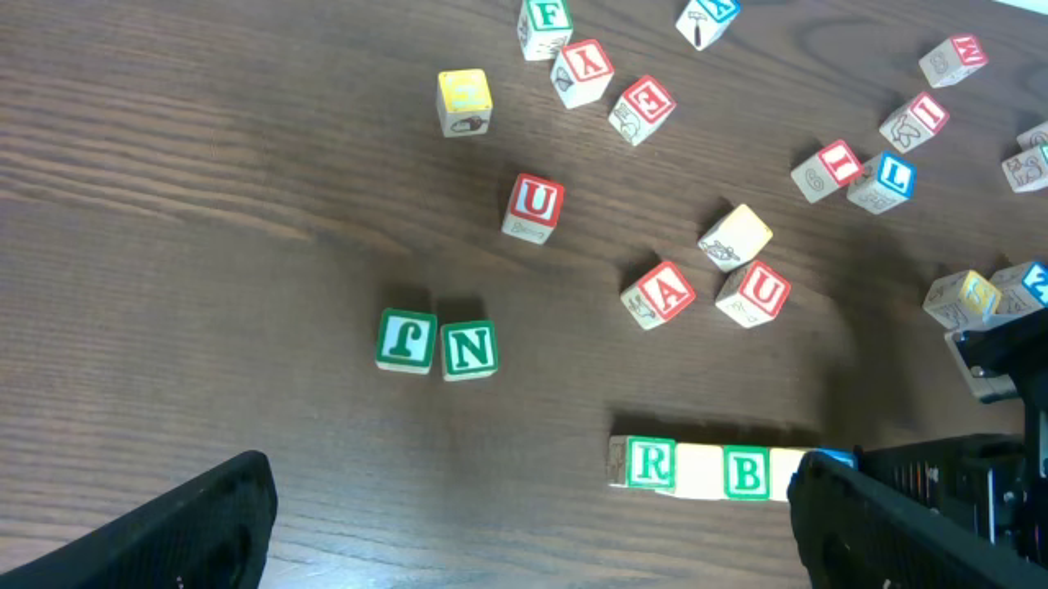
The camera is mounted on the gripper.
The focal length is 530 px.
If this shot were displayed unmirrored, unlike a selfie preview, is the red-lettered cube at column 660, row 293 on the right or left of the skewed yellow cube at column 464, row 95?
Right.

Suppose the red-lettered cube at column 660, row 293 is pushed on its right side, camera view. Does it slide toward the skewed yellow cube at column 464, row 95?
Yes.

